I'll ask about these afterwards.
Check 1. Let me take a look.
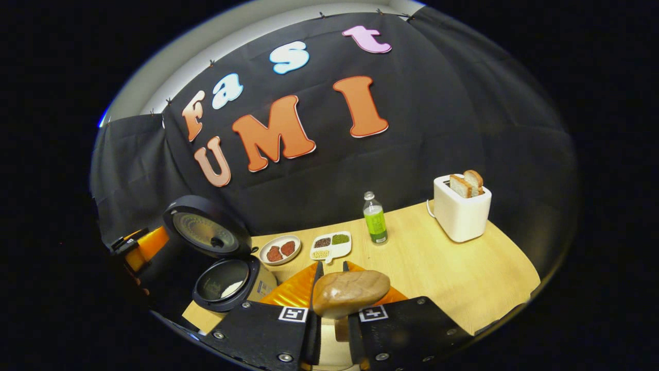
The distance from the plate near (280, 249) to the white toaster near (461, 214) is 69.0 cm.
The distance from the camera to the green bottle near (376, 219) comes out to 47.6 cm.
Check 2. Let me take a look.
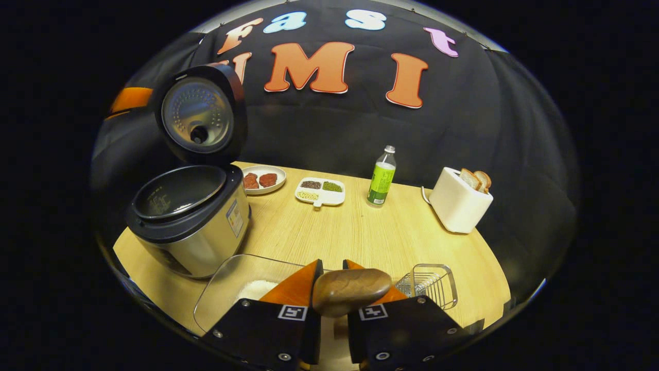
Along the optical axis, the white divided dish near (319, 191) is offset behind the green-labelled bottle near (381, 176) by 9.3 cm.
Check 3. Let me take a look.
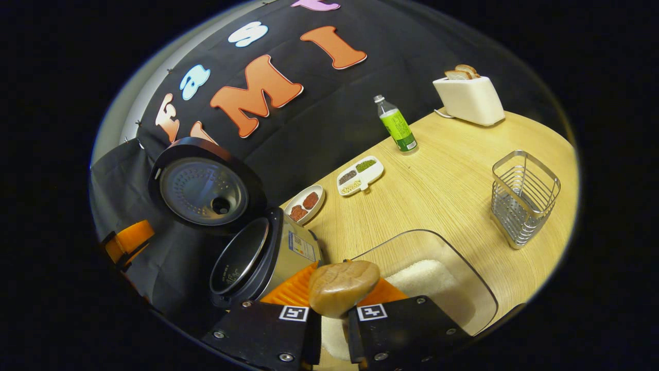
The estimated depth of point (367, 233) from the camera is 32.6 cm.
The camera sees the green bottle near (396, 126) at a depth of 38.7 cm.
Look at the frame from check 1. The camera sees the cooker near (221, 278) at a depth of 38.2 cm.
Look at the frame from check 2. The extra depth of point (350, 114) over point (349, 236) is 22.1 cm.
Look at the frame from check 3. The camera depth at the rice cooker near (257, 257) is 17.7 cm.
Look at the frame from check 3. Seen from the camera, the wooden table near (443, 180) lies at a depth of 29.2 cm.
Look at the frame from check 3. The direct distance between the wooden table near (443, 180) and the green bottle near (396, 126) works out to 20.4 cm.
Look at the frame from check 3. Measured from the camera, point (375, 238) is 30.3 cm away.
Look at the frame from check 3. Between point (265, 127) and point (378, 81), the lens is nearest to point (378, 81).
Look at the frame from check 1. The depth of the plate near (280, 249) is 65.4 cm.
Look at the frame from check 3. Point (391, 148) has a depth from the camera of 55.8 cm.
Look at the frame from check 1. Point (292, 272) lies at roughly 50.0 cm from the camera.
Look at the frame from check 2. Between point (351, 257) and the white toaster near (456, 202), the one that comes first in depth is point (351, 257).
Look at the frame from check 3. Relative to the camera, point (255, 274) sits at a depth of 15.7 cm.
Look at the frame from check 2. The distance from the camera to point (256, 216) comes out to 40.8 cm.
